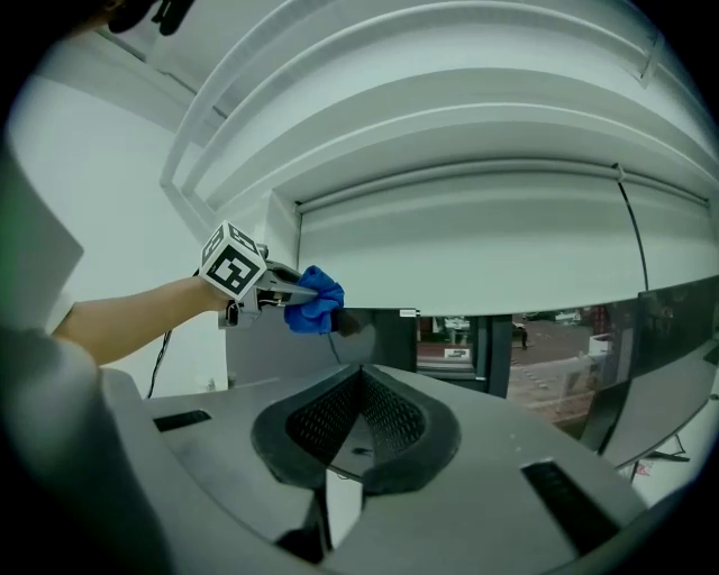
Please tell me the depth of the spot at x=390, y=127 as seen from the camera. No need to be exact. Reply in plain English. Around 0.51 m.
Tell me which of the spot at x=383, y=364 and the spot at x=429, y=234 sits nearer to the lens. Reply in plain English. It looks like the spot at x=383, y=364 is nearer.
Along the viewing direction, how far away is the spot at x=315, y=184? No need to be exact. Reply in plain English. Approximately 0.78 m.
